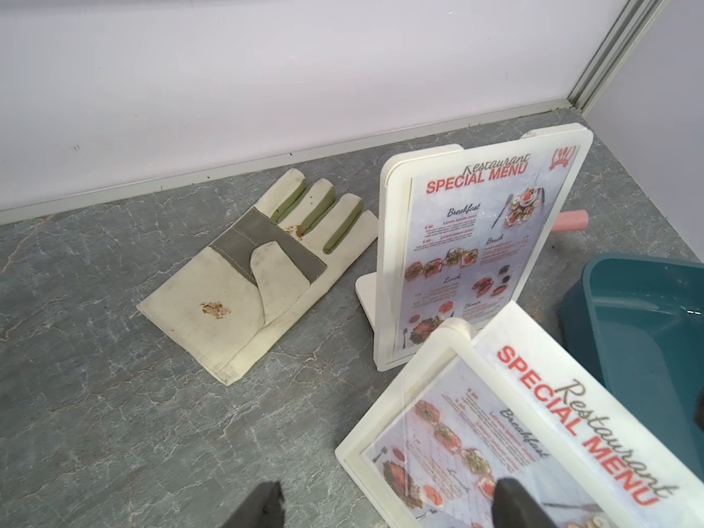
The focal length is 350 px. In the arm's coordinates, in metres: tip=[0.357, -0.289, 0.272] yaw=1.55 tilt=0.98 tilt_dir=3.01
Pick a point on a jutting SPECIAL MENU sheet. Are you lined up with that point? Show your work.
Jutting SPECIAL MENU sheet: pixel (578, 438)
Going straight down, the gripper lands at: (334, 505)
Error right in the image ≈ 0.085 m
Error up in the image ≈ 0.021 m
Image right, in the arm's axes = (cos(yaw), sin(yaw)) = (cos(1.55), sin(1.55)) = (0.021, 1.000)
Image up, in the arm's axes = (-sin(yaw), cos(yaw)) = (-1.000, 0.021)
Move = error right · image right + error up · image up = 0.085 · (0.021, 1.000) + 0.021 · (-1.000, 0.021) = (-0.019, 0.085) m
New position = tip + move = (0.357, -0.289) + (-0.019, 0.085) = (0.338, -0.204) m
Distance to move = √((-0.019)² + 0.085²) = 0.087 m
Lined up (within 0.02 m)? 0.087 ≥ 0.02, so no
